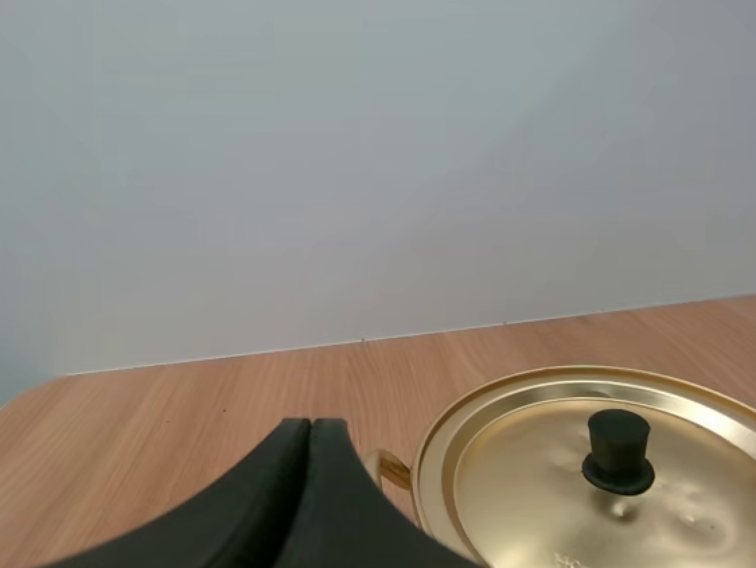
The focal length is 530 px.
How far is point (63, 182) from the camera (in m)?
0.441
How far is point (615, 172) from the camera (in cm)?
45.4
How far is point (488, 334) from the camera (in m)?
0.497
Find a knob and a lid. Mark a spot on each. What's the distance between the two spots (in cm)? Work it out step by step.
Knob: pixel (616, 466), depth ~ 20.6 cm
Lid: pixel (597, 539), depth ~ 19.4 cm
Offset in the image plane ~ 2.7 cm
Depth offset = 20.6 - 19.4 = 1.2 cm
Straight-line distance = sqrt(offset in the image plane**2 + depth offset**2) = sqrt(2.7**2 + 1.2**2) = 3.0 cm
